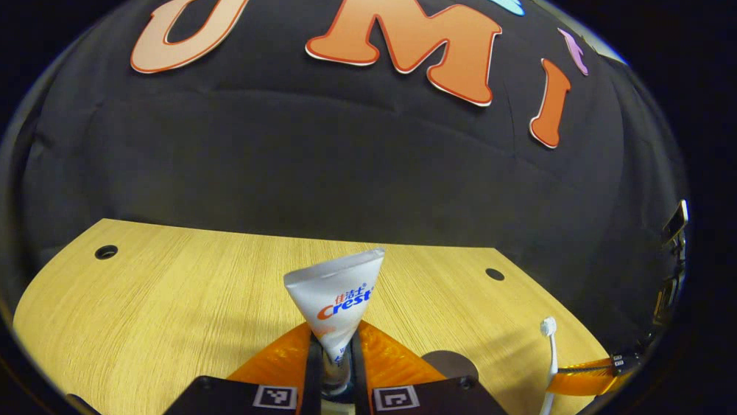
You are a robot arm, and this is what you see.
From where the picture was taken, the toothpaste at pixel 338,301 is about 9 centimeters away.
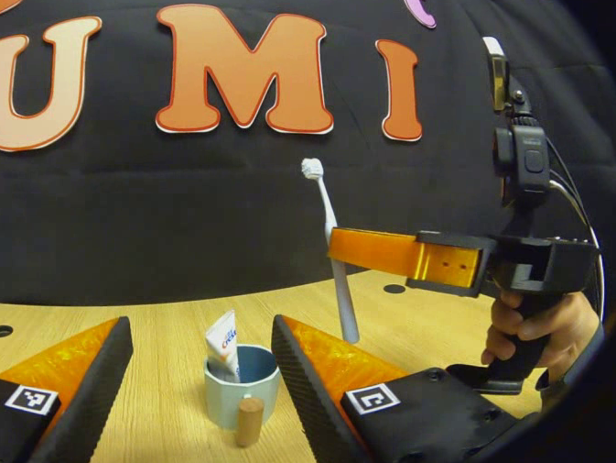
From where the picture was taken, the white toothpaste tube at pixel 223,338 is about 23 centimeters away.
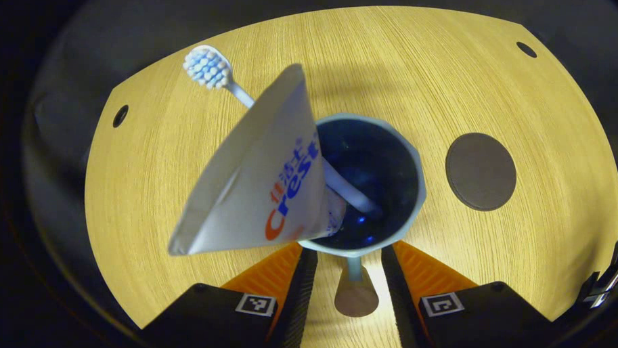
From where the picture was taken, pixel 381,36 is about 30 centimeters away.
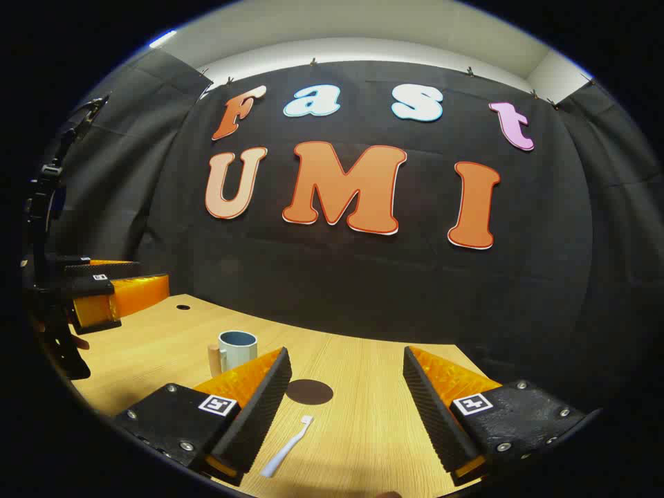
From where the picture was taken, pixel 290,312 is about 68 centimeters away.
